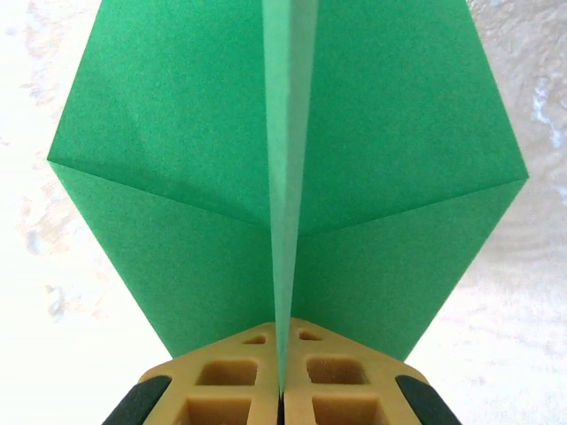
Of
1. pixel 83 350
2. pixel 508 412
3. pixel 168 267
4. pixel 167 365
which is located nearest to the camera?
pixel 167 365

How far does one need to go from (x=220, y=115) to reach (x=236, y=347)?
0.061 meters

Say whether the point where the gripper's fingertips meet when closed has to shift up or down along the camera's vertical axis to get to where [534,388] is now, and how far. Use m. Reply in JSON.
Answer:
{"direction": "down", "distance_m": 0.027}

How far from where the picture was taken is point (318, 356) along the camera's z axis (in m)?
0.072

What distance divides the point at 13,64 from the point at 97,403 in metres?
0.154

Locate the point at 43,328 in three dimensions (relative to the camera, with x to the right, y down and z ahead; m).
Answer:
(-0.110, 0.055, 0.161)

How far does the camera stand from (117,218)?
0.302ft

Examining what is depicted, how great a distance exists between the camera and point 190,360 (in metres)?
0.070

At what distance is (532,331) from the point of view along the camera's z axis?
0.383 feet

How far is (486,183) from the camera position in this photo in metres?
0.096

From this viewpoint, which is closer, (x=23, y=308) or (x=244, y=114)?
(x=244, y=114)

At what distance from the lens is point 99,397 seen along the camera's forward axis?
0.159 meters

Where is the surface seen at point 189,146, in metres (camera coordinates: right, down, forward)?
(-0.025, -0.018, 0.096)

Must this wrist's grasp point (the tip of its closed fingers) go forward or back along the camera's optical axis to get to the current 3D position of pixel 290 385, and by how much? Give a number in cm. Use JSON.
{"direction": "back", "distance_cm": 3.3}

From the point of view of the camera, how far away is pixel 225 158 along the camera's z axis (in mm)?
96

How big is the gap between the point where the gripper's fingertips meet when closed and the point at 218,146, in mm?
55

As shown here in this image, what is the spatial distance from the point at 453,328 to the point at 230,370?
3.42 inches

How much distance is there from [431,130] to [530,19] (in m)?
0.054

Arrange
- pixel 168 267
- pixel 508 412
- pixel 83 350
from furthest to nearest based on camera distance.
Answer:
pixel 83 350
pixel 508 412
pixel 168 267

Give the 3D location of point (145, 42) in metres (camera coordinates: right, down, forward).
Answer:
(-0.039, -0.049, 0.100)

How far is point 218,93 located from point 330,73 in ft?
0.105

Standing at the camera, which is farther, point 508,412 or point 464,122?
point 508,412

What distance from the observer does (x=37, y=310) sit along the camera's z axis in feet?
0.526

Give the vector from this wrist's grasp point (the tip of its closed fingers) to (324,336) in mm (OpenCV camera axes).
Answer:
(9, -5, -13)

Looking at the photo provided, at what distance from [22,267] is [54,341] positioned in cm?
3.7

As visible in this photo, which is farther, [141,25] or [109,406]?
[109,406]

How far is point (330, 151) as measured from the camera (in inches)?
3.60
